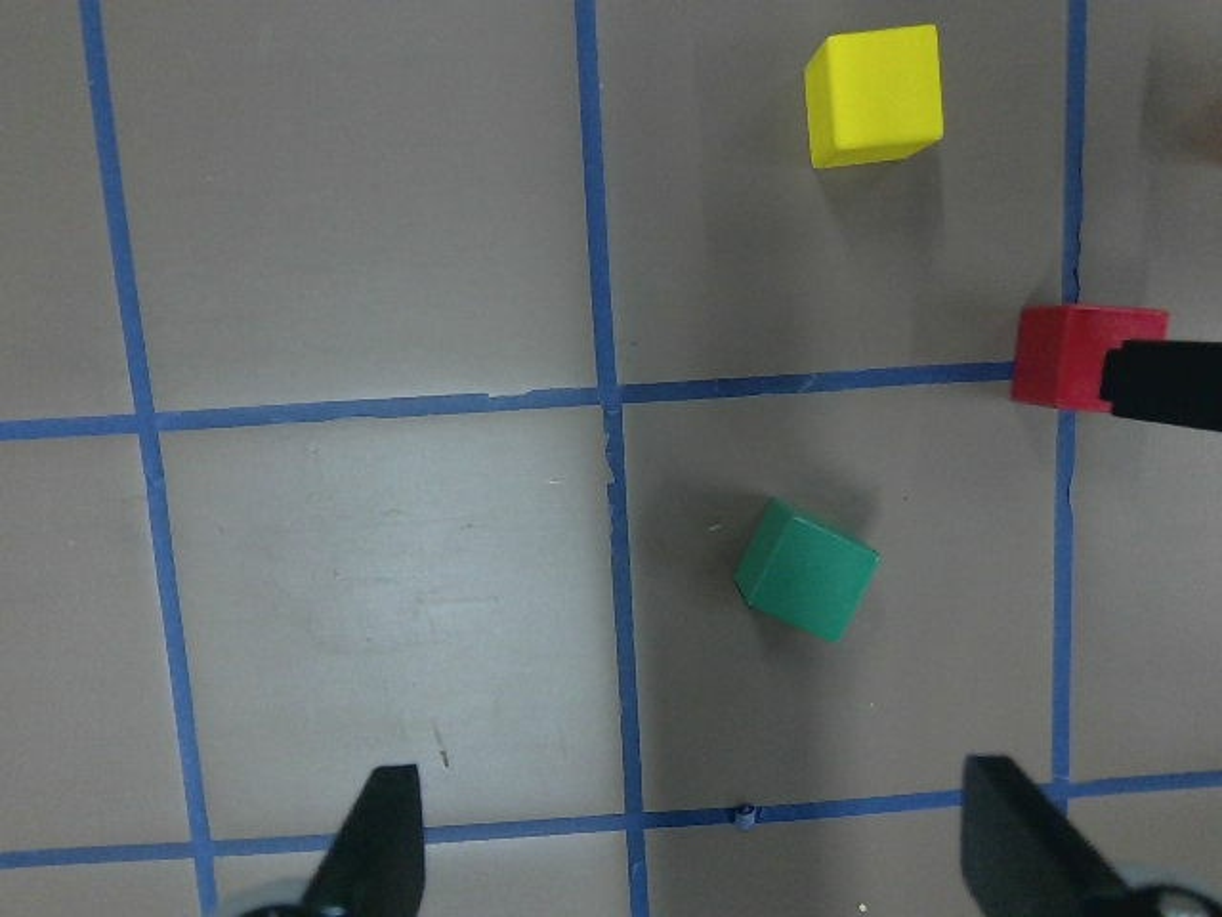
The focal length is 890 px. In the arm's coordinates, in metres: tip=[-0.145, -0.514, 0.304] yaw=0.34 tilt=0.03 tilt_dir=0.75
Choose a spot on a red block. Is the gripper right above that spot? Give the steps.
Red block: pixel (1066, 342)
Spot straight below the gripper: (626, 514)
Gap right in the image ≈ 0.204 m
Gap up in the image ≈ 0.084 m
Image right, in the arm's axes = (cos(yaw), sin(yaw)) = (cos(0.34), sin(0.34)) = (0.943, 0.333)
Image up, in the arm's axes = (-sin(yaw), cos(yaw)) = (-0.333, 0.943)
Move = gap right · image right + gap up · image up = 0.204 · (0.943, 0.333) + 0.084 · (-0.333, 0.943) = (0.164, 0.147) m
Target = tip + move = (-0.145, -0.514) + (0.164, 0.147) = (0.019, -0.367) m
Length of the move = √(0.164² + 0.147²) = 0.220 m
Lined up (within 0.02 m)? 0.220 ≥ 0.02, so no
